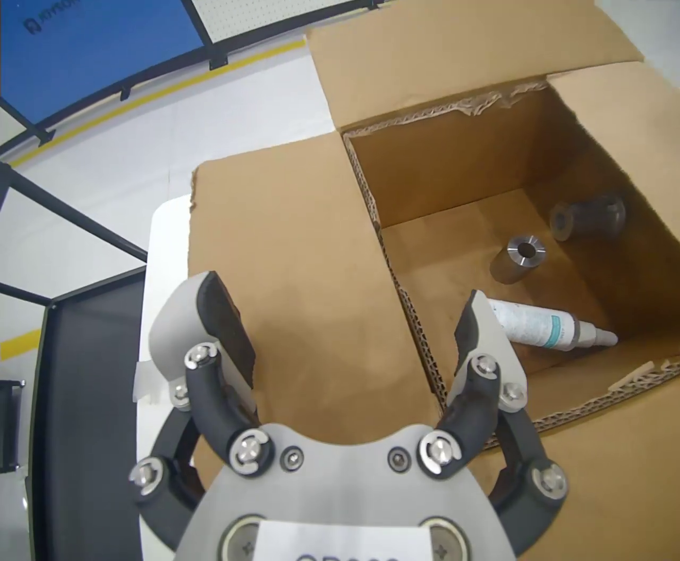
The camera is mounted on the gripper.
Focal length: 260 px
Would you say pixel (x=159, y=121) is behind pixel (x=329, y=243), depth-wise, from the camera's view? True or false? true
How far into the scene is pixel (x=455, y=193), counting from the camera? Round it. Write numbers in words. thirty-one centimetres
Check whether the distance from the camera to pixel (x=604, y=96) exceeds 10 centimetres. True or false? true
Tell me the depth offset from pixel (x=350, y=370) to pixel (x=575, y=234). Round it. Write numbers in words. fourteen centimetres
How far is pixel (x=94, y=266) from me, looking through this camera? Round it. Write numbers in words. one hundred eleven centimetres
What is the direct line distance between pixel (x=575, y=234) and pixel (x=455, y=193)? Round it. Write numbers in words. fourteen centimetres
